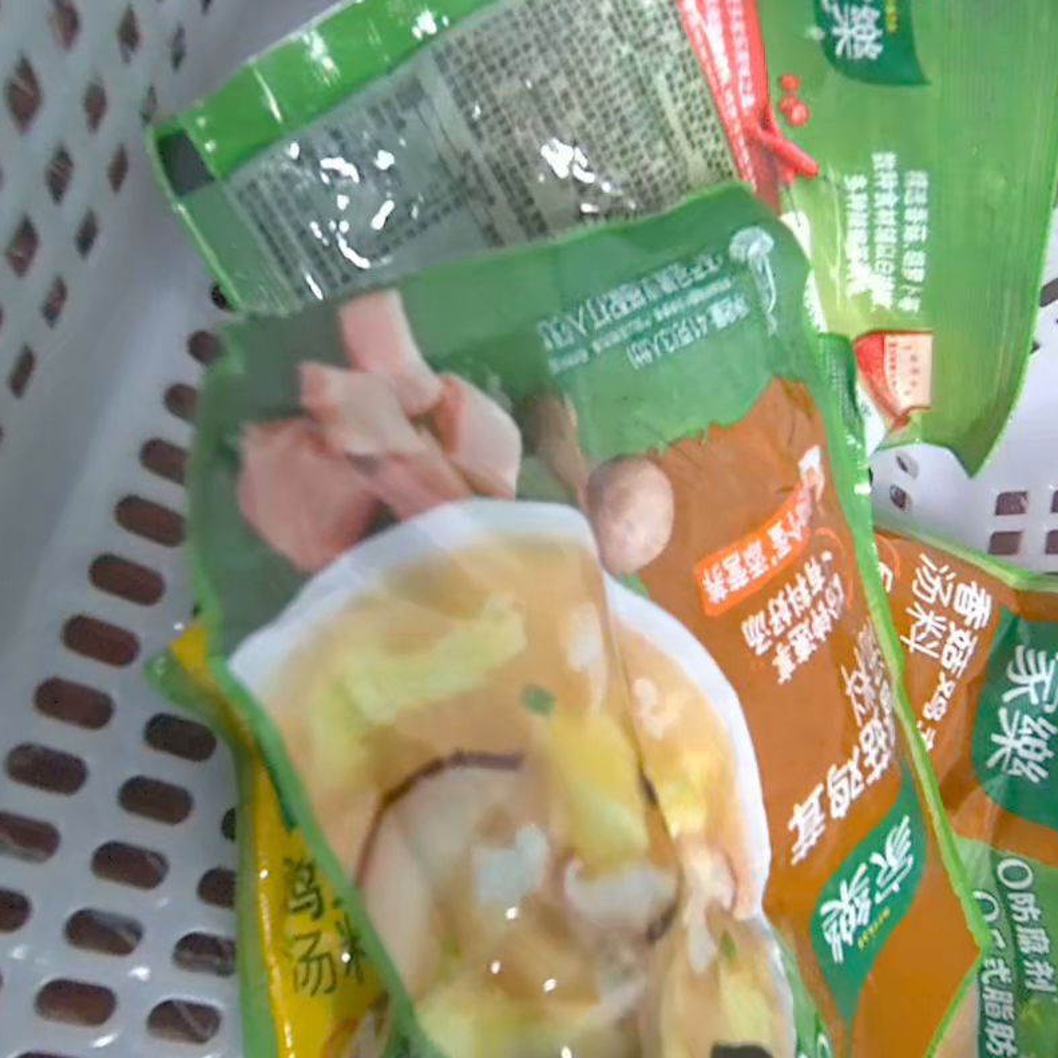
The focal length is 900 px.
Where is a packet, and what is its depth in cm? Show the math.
Location: (792, 18)
Endpoints: (273, 48), (1056, 179)
Apparent span = sqrt((1056 - 273)^2 + (179 - 48)^2) = 794 px
Physical span: about 13.3 cm
Distance = focal length * physical span / apparent span = 900 * 13.3 / 794 = 15.1 cm
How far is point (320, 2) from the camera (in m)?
0.16
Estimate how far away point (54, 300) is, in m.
0.12
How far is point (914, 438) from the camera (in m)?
0.22
